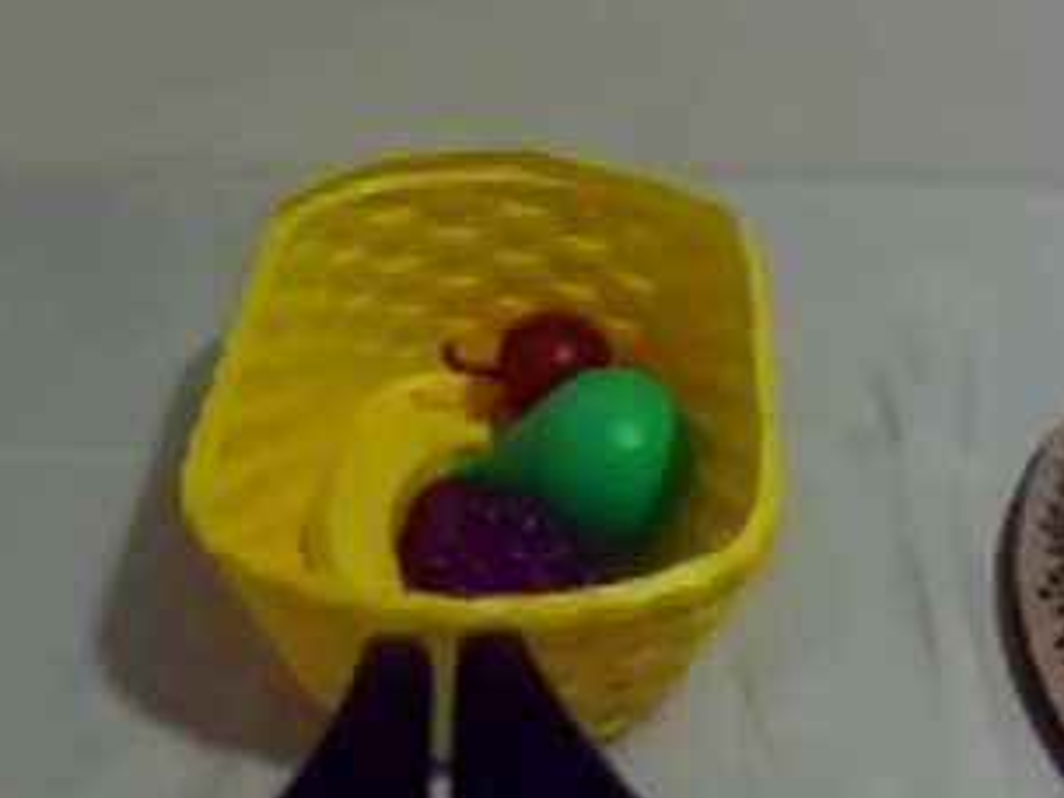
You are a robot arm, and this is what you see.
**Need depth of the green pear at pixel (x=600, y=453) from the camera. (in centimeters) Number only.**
48.8

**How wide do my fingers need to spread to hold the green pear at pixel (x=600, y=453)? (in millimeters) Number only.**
64

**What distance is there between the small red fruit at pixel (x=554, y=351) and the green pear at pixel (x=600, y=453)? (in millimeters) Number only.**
81

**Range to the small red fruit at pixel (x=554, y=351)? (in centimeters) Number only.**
56.1

